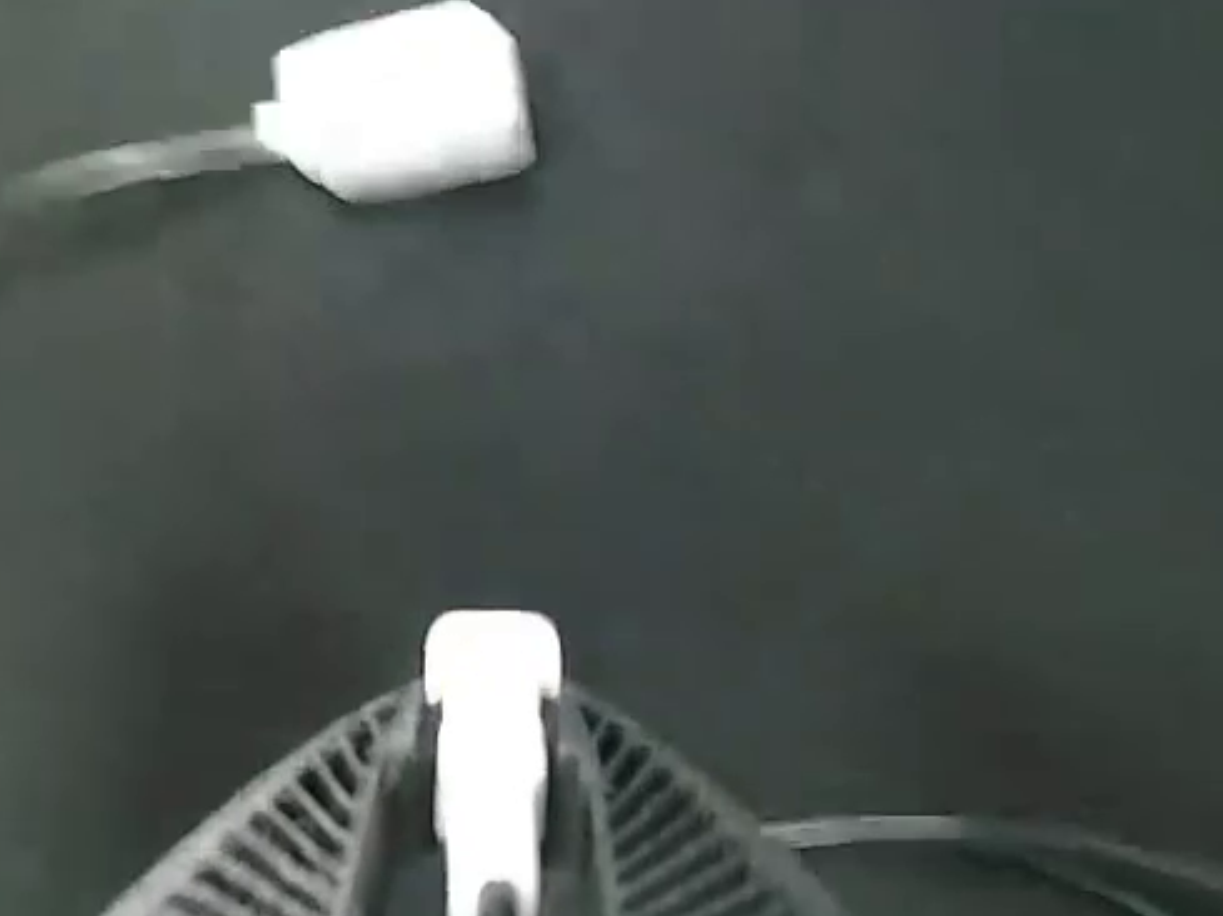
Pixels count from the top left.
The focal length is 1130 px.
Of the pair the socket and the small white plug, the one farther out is the socket.
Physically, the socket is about 2.6 in in length.
